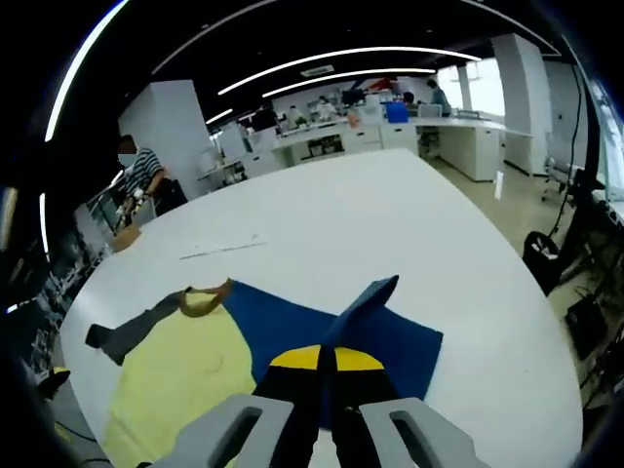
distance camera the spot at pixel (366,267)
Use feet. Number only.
1.0

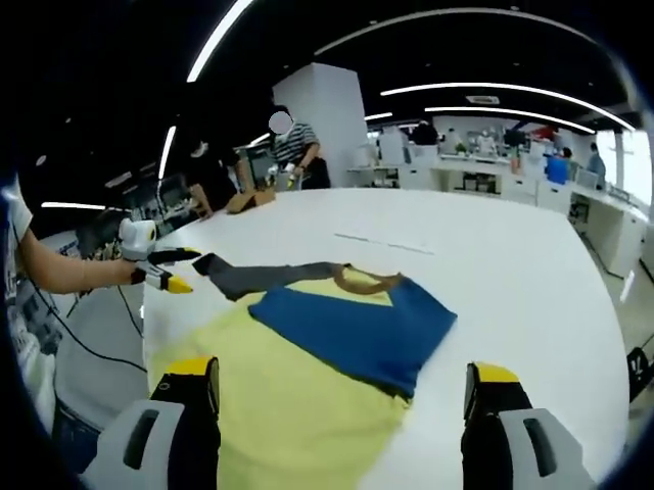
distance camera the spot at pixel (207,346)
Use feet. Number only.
0.9

